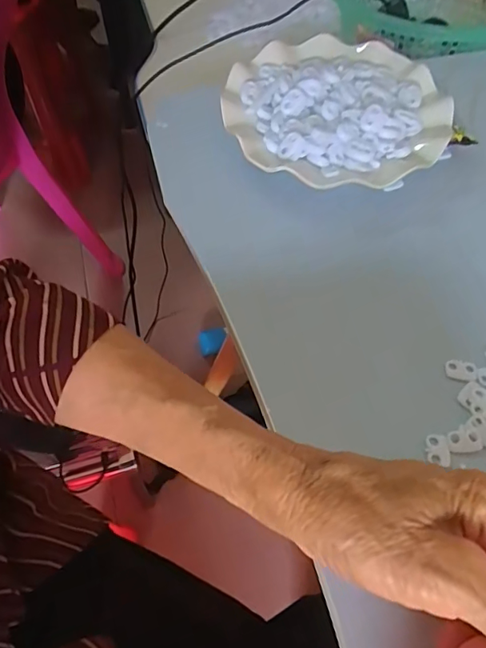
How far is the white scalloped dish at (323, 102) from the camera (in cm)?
39.4
